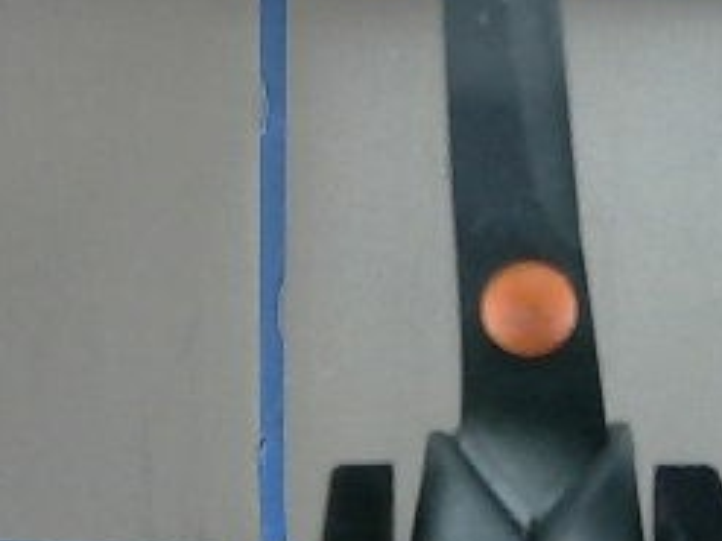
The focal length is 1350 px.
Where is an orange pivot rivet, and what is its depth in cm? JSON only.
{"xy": [530, 299], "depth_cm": 15.0}
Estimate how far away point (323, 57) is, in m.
0.496
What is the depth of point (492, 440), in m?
0.149
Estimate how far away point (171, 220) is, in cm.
50.9
